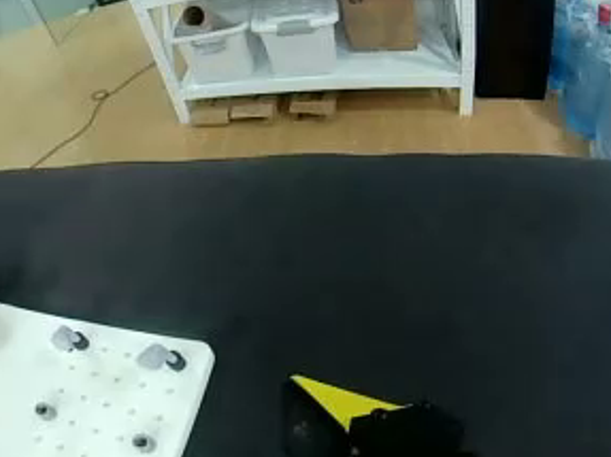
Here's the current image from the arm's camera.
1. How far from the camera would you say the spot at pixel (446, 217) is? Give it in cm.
It's 34.9 cm away.
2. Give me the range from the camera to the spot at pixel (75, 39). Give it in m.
That's 2.717 m.
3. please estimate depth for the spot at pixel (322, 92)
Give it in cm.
I'd estimate 169.4 cm.
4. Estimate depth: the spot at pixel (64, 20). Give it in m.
Around 3.079 m.
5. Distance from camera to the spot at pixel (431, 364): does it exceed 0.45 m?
nope
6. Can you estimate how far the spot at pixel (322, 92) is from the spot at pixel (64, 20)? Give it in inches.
Roughly 107.0 in.
